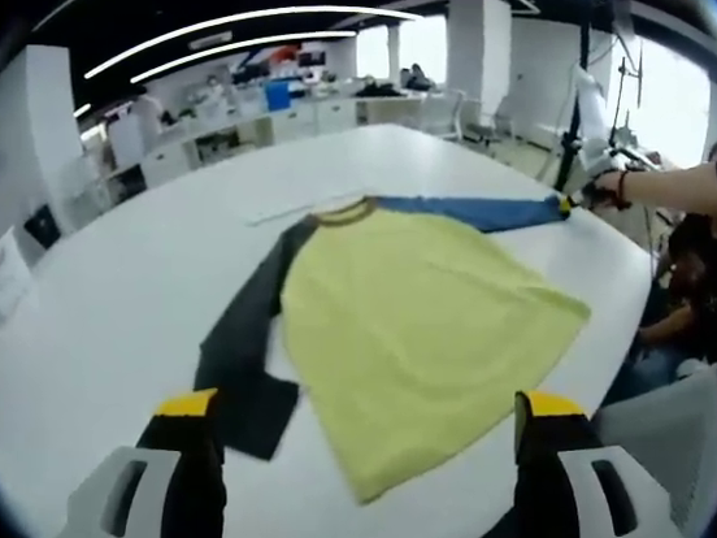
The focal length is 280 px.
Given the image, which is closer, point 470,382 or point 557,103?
point 470,382

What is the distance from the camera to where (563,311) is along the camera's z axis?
0.297 metres

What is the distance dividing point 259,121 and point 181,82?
14.030ft

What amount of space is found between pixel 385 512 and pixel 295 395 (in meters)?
0.140

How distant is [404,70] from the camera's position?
4.194 metres

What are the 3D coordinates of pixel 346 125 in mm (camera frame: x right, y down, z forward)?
(-122, -1329, 2316)

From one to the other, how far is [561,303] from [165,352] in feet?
1.754

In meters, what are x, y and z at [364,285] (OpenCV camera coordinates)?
(0.007, 0.021, 0.355)

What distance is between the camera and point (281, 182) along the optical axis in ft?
2.136

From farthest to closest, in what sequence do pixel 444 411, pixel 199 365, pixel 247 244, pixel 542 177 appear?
pixel 542 177 → pixel 247 244 → pixel 199 365 → pixel 444 411

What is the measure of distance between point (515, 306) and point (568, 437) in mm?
288

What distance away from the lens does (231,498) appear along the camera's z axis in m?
0.160

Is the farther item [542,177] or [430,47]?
[430,47]

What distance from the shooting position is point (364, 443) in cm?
20.5

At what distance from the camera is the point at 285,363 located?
0.902 feet

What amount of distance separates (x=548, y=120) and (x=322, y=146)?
4.510 m

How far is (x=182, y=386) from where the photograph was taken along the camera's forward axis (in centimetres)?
24.7

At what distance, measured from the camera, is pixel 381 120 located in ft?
10.511

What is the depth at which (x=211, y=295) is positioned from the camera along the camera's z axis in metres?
0.357

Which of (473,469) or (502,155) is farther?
(502,155)

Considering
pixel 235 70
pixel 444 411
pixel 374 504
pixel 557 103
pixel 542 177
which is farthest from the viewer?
pixel 235 70

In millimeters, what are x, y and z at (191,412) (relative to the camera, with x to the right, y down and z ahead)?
(-63, 52, 79)

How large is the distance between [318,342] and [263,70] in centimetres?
619.2
